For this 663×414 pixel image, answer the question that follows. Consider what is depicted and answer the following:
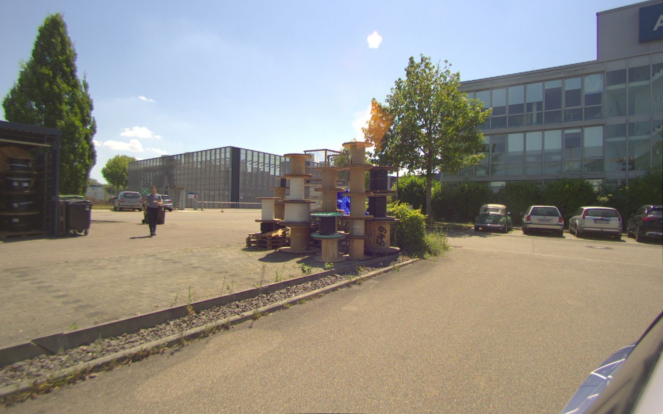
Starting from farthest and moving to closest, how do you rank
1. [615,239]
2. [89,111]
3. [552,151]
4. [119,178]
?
[119,178], [552,151], [89,111], [615,239]

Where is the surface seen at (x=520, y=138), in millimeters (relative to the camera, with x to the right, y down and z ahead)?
(14903, -4759, 26339)

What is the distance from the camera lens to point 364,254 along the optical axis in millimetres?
8620

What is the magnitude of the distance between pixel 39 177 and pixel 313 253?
1133cm

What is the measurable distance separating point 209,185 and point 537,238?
157 feet

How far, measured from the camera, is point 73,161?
51.6 feet

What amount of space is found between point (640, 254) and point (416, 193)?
15.2 metres

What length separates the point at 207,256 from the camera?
8323 mm

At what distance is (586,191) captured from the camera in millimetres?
20827

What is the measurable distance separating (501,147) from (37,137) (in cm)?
3237

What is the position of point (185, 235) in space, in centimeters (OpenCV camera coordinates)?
(-516, 113, 1255)

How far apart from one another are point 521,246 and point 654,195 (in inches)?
531

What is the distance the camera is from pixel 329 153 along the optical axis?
391 inches

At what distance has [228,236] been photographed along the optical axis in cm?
1263

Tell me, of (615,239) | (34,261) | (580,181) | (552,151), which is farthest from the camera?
(552,151)

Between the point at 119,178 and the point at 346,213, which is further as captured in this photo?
the point at 119,178

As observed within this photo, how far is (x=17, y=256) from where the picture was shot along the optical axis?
25.6 feet

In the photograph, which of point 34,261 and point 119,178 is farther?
point 119,178

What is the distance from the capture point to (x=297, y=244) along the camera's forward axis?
31.1 ft

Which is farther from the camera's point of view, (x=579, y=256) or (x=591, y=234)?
(x=591, y=234)

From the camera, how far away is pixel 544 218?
16.8 m

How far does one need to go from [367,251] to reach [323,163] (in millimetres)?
2786

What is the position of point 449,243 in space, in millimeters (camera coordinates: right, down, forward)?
(4505, 1420, 12667)
